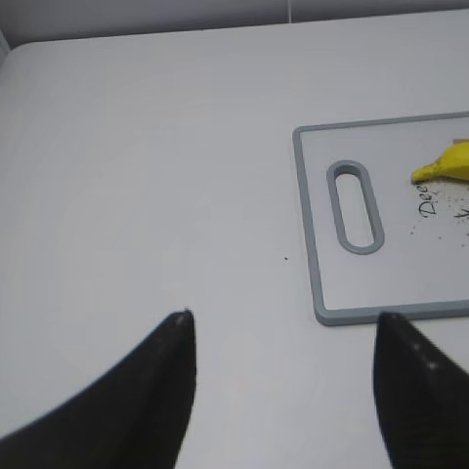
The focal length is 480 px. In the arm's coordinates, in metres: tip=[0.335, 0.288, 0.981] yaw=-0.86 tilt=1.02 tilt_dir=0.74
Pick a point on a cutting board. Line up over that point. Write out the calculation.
Cutting board: pixel (450, 249)
Going straight down, the gripper lands: below the picture
Gap right in the picture: about 0.132 m
Gap up in the picture: about 0.181 m
Picture right, in the arm's axes = (cos(yaw), sin(yaw)) = (cos(-0.86), sin(-0.86)) = (0.652, -0.758)
Picture up, in the arm's axes = (-sin(yaw), cos(yaw)) = (0.758, 0.652)
Move = gap right * picture right + gap up * picture up = 0.132 * (0.652, -0.758) + 0.181 * (0.758, 0.652) = (0.223, 0.018) m
Goal = tip + move = (0.335, 0.288) + (0.223, 0.018) = (0.558, 0.306) m
Distance to move = sqrt(0.223^2 + 0.018^2) = 0.224 m
Already lined up (within 0.02 m)? 0.224 >= 0.02, so no
